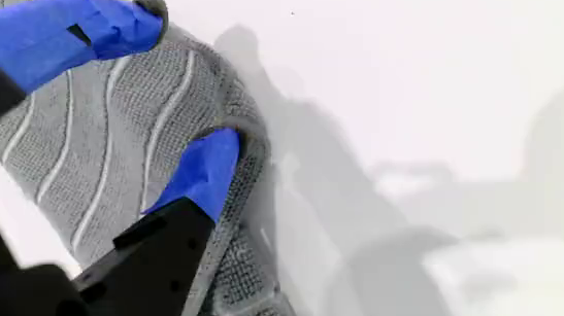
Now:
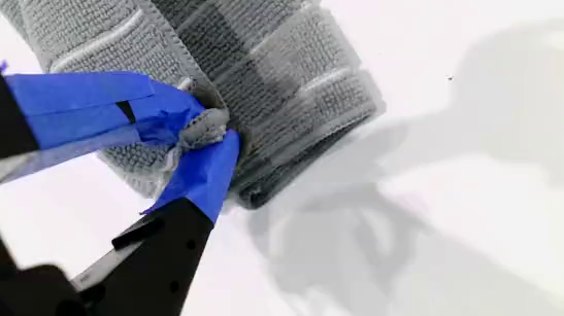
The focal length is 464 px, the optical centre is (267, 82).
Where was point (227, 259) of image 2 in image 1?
out of view
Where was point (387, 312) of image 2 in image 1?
out of view
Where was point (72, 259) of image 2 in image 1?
out of view
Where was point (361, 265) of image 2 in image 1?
out of view
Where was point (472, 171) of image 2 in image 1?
out of view
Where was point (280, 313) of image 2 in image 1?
out of view
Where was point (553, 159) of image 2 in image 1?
out of view
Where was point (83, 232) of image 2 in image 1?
out of view
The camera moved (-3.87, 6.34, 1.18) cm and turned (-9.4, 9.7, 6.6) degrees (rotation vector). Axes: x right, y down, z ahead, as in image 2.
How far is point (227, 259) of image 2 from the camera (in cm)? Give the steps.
In image 1: out of view, so can't triangulate
Depth ≈ 20.7 cm
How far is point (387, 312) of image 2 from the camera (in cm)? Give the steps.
In image 1: out of view, so can't triangulate
Depth ≈ 19.0 cm
